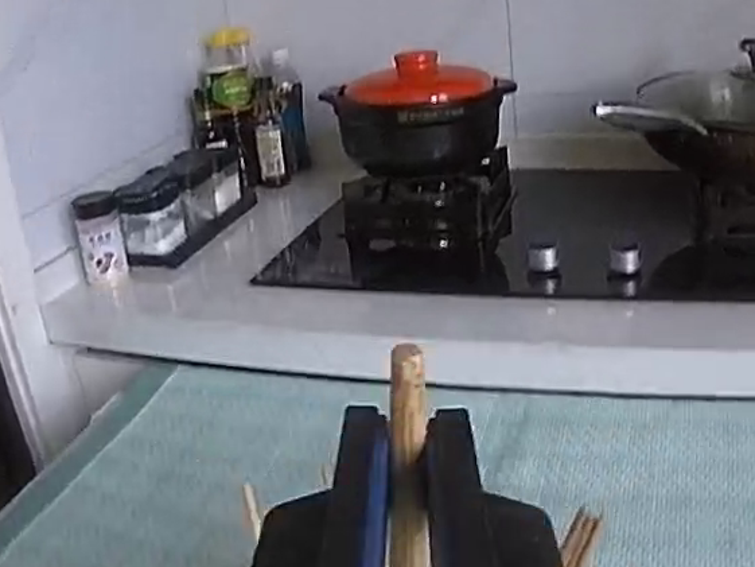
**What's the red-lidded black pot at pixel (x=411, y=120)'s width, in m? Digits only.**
0.221

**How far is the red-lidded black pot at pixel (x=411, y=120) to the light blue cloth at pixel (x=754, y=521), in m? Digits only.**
0.609

